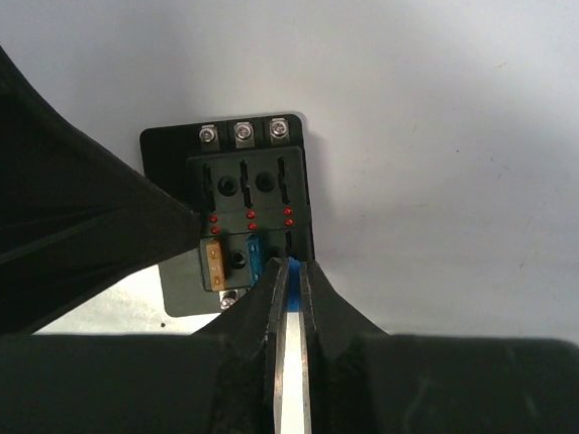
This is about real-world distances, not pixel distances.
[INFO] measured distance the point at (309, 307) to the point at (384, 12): 133 millimetres
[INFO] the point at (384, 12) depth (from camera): 166 millimetres
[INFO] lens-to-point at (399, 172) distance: 172 millimetres
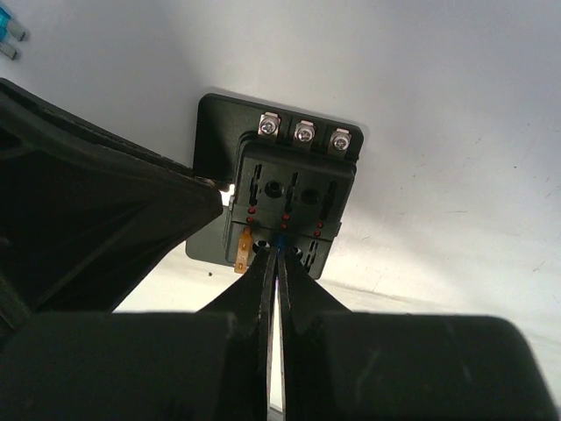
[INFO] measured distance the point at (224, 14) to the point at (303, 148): 60 millimetres
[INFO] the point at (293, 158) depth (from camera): 141 millimetres
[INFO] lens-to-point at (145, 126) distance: 155 millimetres
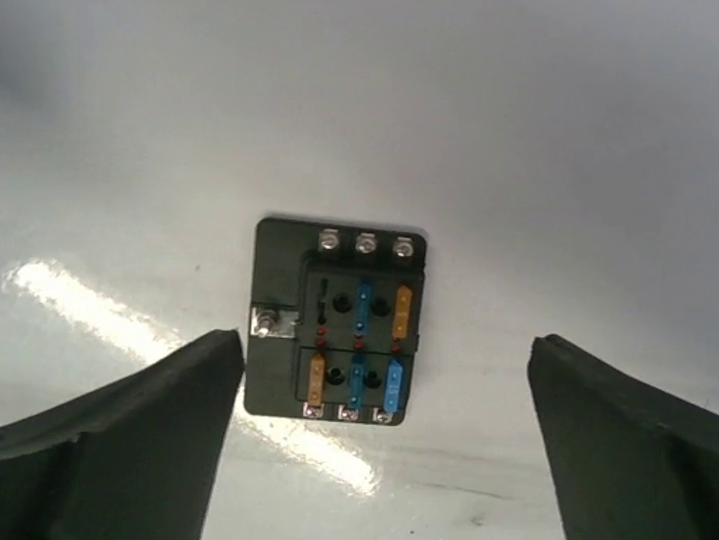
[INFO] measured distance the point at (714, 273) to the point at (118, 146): 258 millimetres
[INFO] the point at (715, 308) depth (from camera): 239 millimetres
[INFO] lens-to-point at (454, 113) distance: 220 millimetres
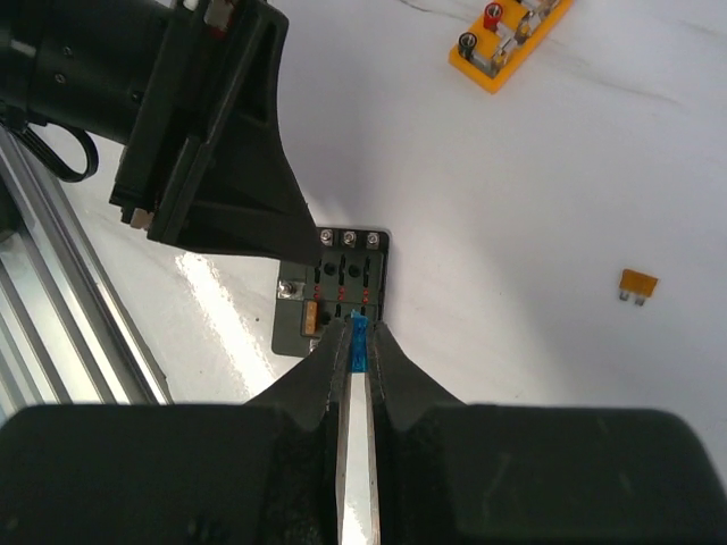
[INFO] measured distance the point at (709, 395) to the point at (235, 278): 302 millimetres
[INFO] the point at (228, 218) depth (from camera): 200 millimetres
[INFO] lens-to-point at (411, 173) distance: 291 millimetres
